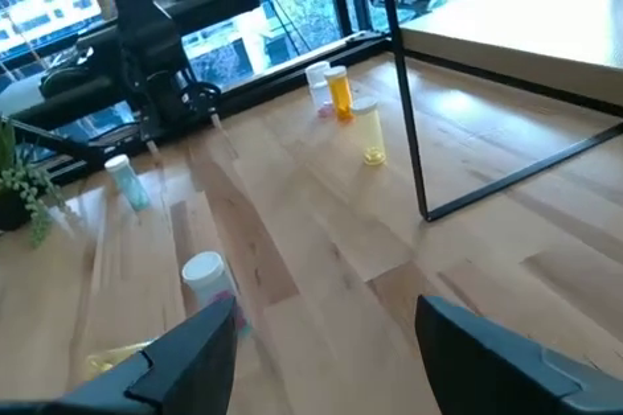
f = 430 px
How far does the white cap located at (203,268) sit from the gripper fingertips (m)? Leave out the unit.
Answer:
0.175
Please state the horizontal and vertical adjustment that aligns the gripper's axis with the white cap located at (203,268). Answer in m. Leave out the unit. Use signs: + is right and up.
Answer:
[-0.068, -0.058]
